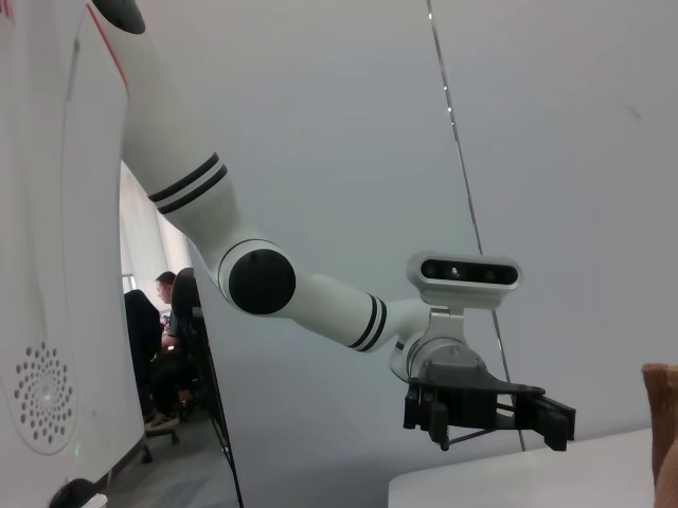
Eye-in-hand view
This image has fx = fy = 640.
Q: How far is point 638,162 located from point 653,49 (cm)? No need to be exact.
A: roughly 15 centimeters
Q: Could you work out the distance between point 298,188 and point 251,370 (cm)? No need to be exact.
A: roughly 26 centimeters
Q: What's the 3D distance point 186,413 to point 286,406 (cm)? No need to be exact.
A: roughly 493 centimeters
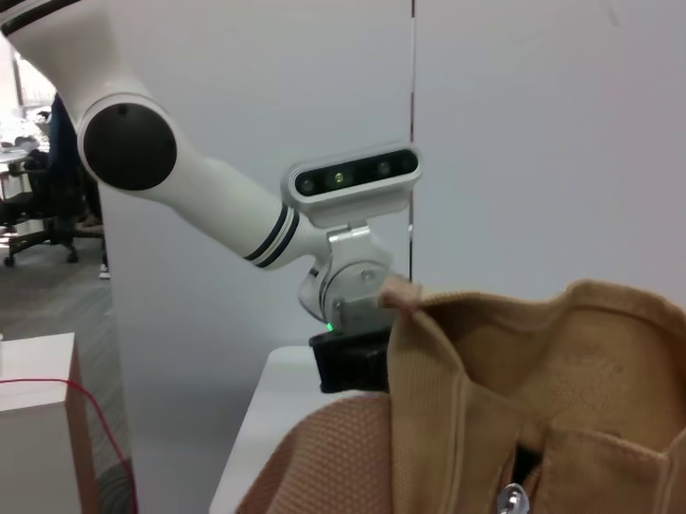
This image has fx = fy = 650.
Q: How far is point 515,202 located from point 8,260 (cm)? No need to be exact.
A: roughly 423 centimeters
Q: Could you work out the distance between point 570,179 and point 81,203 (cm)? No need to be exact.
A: roughly 476 centimeters
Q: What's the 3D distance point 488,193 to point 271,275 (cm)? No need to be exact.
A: roughly 31 centimeters
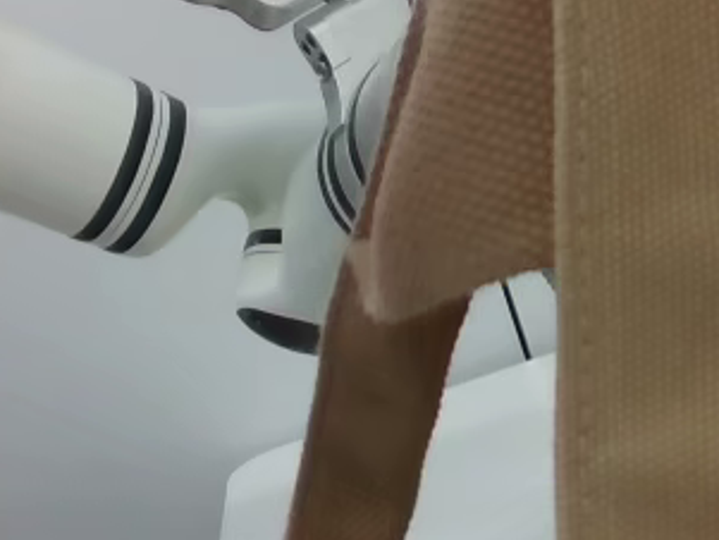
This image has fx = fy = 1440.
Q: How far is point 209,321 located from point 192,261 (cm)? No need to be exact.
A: roughly 4 centimeters
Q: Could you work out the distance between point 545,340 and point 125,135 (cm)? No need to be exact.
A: roughly 44 centimeters
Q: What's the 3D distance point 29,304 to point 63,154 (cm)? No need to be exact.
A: roughly 36 centimeters
